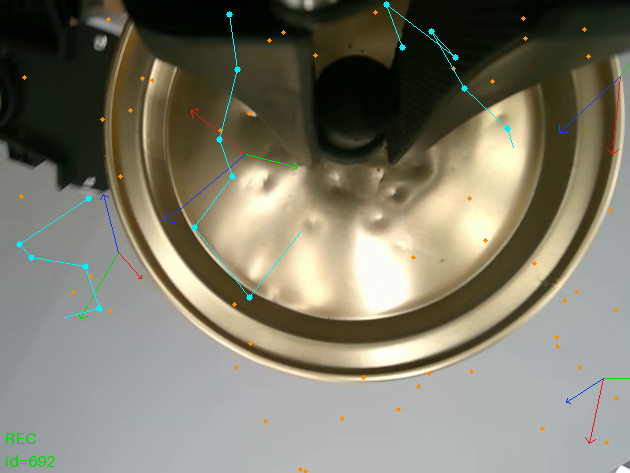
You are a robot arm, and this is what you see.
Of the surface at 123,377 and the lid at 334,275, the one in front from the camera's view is the lid at 334,275.
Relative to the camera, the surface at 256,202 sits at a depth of 6.7 inches.
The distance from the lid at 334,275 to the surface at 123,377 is 13.6 inches.
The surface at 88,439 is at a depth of 15.7 inches.
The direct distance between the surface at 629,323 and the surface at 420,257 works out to 10.8 inches.
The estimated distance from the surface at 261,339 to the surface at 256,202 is 2.4 inches.
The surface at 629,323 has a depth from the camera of 12.6 inches.
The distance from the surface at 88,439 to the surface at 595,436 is 19.0 inches.
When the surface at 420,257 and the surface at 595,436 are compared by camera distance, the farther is the surface at 595,436.
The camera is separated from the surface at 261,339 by 6.6 inches.
